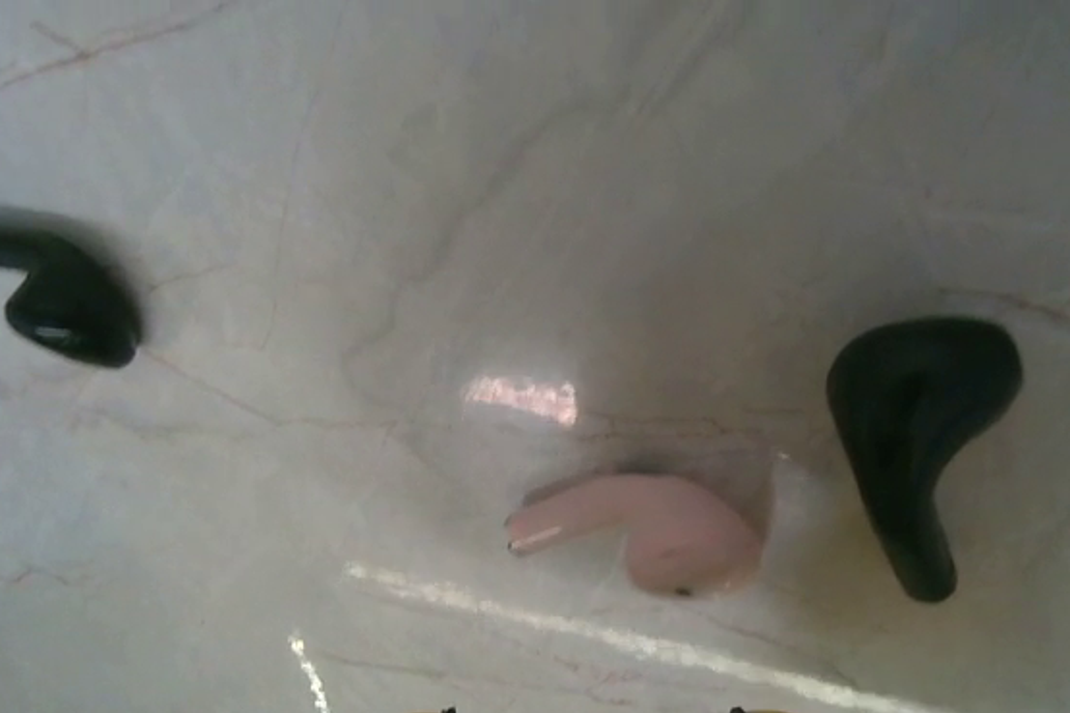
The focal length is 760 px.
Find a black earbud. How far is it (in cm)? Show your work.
Location: (72, 306)
Endpoints: (28, 339), (76, 244)
Size in the image = √((76 − 28)² + (339 − 244)²) = 106 px
Physical size ≈ 1.5 cm
Depth = focal length × physical size / size in the image = 760 × 1.5 / 106 = 10.8 cm
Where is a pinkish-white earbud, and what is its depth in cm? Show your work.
Location: (694, 547)
Endpoints: (626, 567), (652, 476)
Size in the image = √((652 − 626)² + (567 − 476)²) = 95 px
Physical size ≈ 1.1 cm
Depth = focal length × physical size / size in the image = 760 × 1.1 / 95 = 8.8 cm
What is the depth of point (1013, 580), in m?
0.08
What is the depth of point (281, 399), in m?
0.11
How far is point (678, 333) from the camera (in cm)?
8.2
